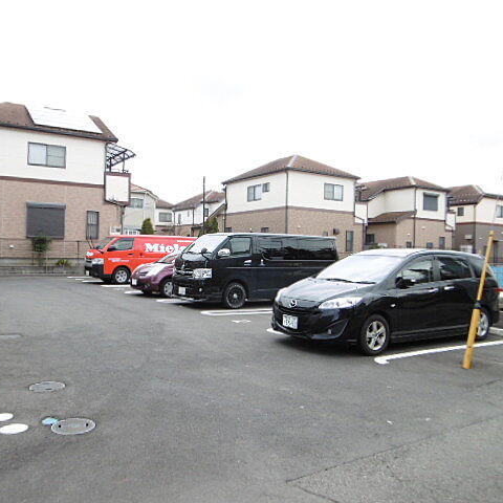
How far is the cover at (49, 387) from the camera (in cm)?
487.7
